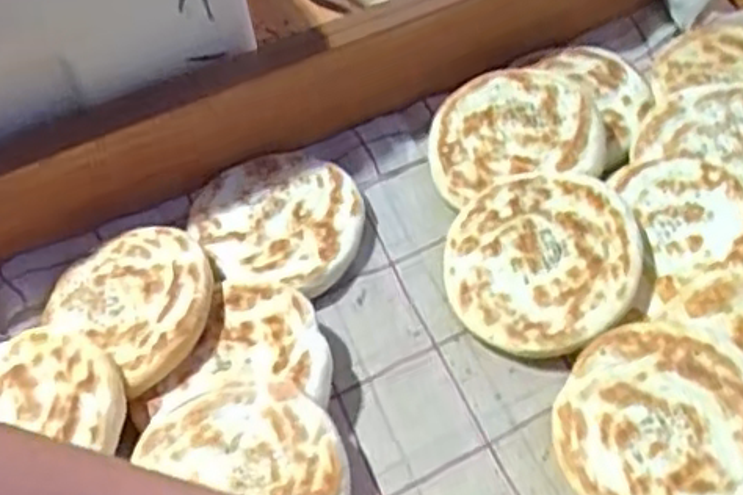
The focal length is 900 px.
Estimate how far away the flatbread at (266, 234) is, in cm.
65.8
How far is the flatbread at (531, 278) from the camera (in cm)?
60.1
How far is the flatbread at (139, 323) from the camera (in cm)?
60.0
